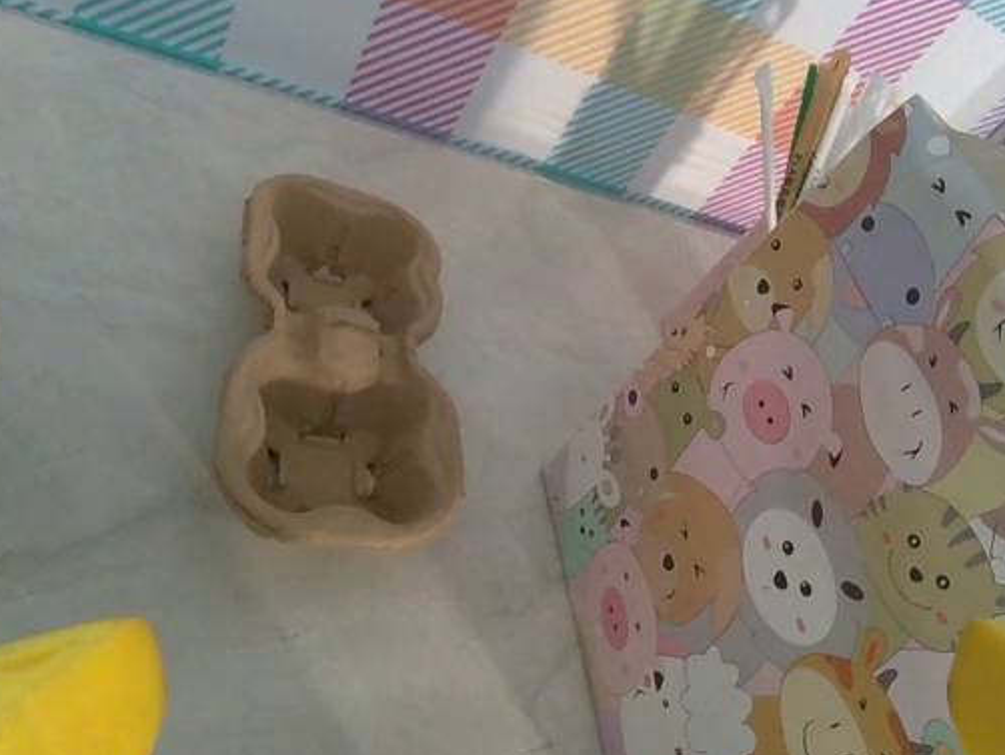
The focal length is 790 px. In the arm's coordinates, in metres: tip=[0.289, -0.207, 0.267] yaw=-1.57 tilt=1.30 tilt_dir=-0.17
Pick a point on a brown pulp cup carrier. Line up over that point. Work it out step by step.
Brown pulp cup carrier: pixel (337, 439)
Where the gripper would land: below the picture
Gap right in the picture ≈ 0.014 m
Gap up in the picture ≈ 0.207 m
Picture right, in the arm's axes = (cos(yaw), sin(yaw)) = (cos(-1.57), sin(-1.57)) = (0.001, -1.000)
Picture up, in the arm's axes = (-sin(yaw), cos(yaw)) = (1.000, 0.001)
Move = gap right × picture right + gap up × picture up = 0.014 × (0.001, -1.000) + 0.207 × (1.000, 0.001) = (0.207, -0.014) m
New position = tip + move = (0.289, -0.207) + (0.207, -0.014) = (0.496, -0.221) m
Length of the move = √(0.207² + (-0.014)²) = 0.207 m
Lined up before moving (within 0.02 m)? 0.207 ≥ 0.02, so no
